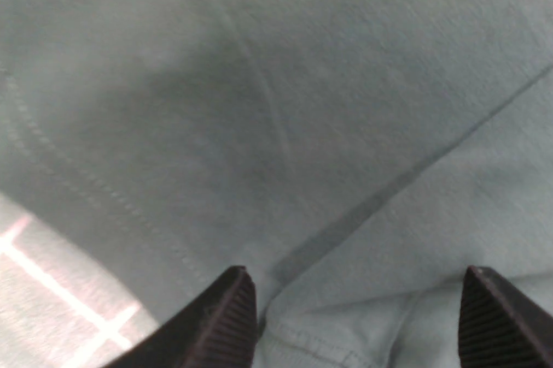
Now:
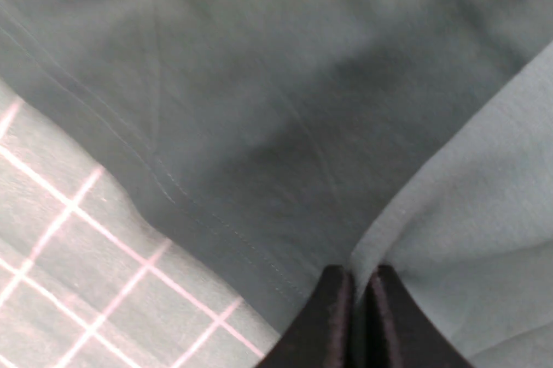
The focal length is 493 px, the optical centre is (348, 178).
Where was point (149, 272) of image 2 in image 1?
[4, 255]
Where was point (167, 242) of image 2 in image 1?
[27, 215]
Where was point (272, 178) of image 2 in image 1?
[188, 126]
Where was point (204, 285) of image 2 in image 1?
[85, 279]
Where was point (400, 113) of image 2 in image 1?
[400, 33]
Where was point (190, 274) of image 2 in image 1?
[63, 262]
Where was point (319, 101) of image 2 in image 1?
[268, 2]
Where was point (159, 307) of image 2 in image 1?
[20, 305]
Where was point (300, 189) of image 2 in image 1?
[232, 147]
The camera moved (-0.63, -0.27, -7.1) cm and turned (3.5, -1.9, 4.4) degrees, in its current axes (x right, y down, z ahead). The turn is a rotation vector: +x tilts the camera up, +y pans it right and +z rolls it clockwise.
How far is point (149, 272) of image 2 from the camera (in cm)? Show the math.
In image 1: (4, 255)
Lens distortion: small
Without the rotation = (4, 255) rotated by (-3.5, 1.9, -4.4) degrees = (31, 310)
Shift in x = 31 − 149 = -118 px
Pixels from centre = 31 − 348 = -317 px
Depth = (focal length × move right − pixels from centre × move ahead) / shift = (493 × (-0.63) − (-317) × (-7.1)) / (-118) = (-310.59 − 2250.7) / (-118) = -2561.29 / (-118) = 21.7 cm
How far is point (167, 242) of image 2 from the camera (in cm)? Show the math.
In image 1: (27, 215)
Lens distortion: small
Without the rotation = (27, 215) rotated by (-3.5, 1.9, -4.4) degrees = (52, 268)
Shift in x = 52 − 167 = -115 px
Pixels from centre = 52 − 348 = -296 px
Depth = (focal length × move right − pixels from centre × move ahead) / shift = (493 × (-0.63) − (-296) × (-7.1)) / (-115) = (-310.59 − 2101.6) / (-115) = -2412.19 / (-115) = 21.0 cm
